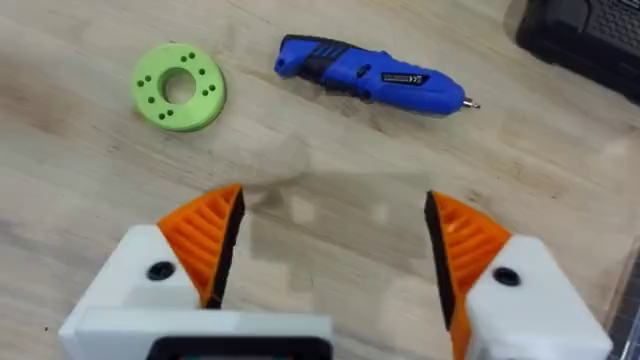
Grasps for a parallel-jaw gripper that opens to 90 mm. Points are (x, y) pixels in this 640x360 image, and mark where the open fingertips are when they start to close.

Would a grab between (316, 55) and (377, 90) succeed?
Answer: No

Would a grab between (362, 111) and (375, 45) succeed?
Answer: Yes

